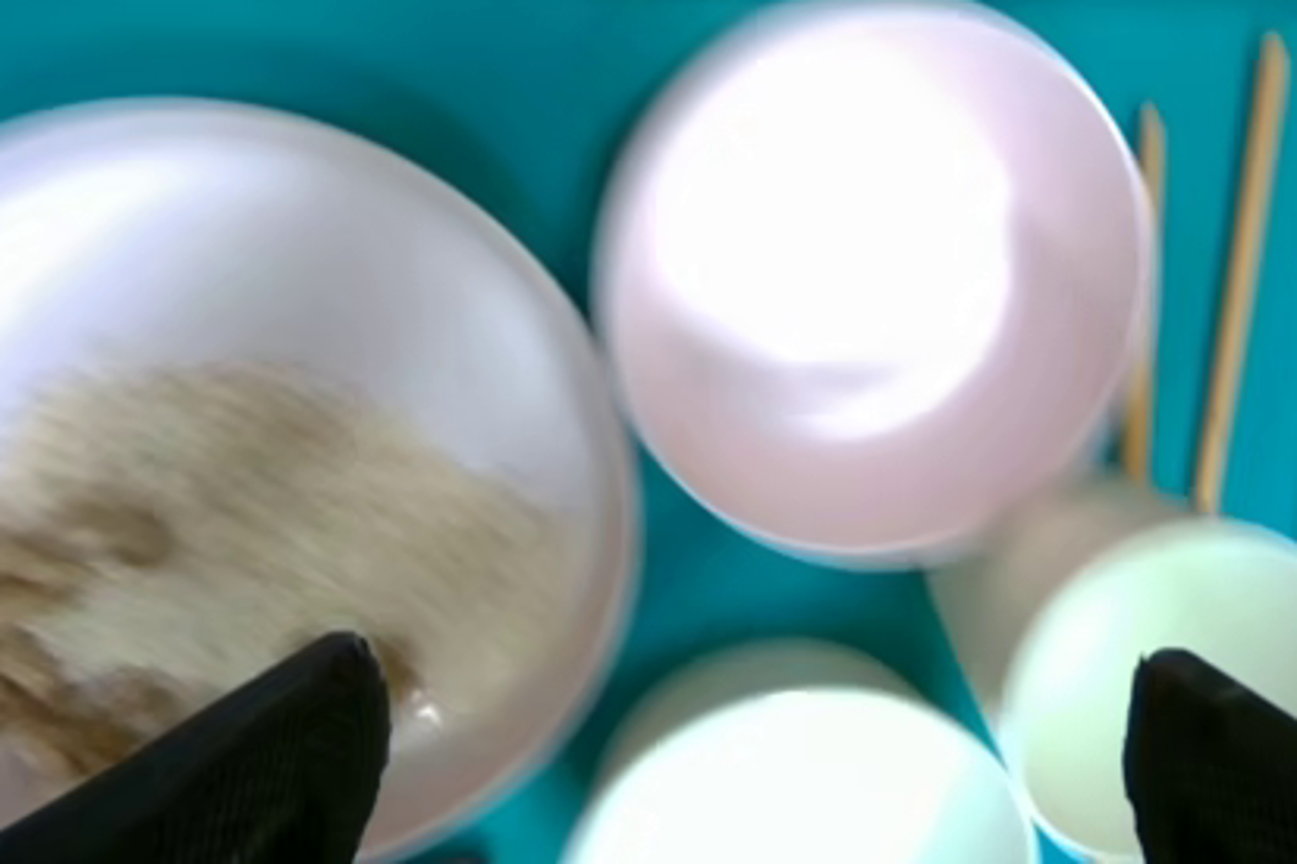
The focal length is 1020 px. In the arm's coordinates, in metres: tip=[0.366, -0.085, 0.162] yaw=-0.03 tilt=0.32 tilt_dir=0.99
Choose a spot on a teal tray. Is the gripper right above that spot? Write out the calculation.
Teal tray: at (466, 23)
Spot straight below the gripper: (655, 376)
Offset right in the picture ≈ -0.039 m
Offset up in the picture ≈ 0.075 m
Picture right, in the arm's axes = (cos(yaw), sin(yaw)) = (cos(-0.03), sin(-0.03)) = (1.000, -0.030)
Picture up, in the arm's axes = (-sin(yaw), cos(yaw)) = (0.030, 1.000)
Move = offset right · picture right + offset up · picture up = -0.039 · (1.000, -0.030) + 0.075 · (0.030, 1.000) = (-0.037, 0.076) m
New position = tip + move = (0.366, -0.085) + (-0.037, 0.076) = (0.329, -0.009) m
Length of the move = √((-0.037)² + 0.076²) = 0.085 m
Lined up (within 0.02 m)? 0.085 ≥ 0.02, so no
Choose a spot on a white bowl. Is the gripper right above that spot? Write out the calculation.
White bowl: at (877, 227)
Spot straight below the gripper: (655, 376)
Offset right in the picture ≈ 0.058 m
Offset up in the picture ≈ 0.028 m
Picture right, in the arm's axes = (cos(yaw), sin(yaw)) = (cos(-0.03), sin(-0.03)) = (1.000, -0.030)
Picture up, in the arm's axes = (-sin(yaw), cos(yaw)) = (0.030, 1.000)
Move = offset right · picture right + offset up · picture up = 0.058 · (1.000, -0.030) + 0.028 · (0.030, 1.000) = (0.059, 0.026) m
New position = tip + move = (0.366, -0.085) + (0.059, 0.026) = (0.425, -0.059) m
Length of the move = √(0.059² + 0.026²) = 0.064 m
Lined up (within 0.02 m)? 0.064 ≥ 0.02, so no
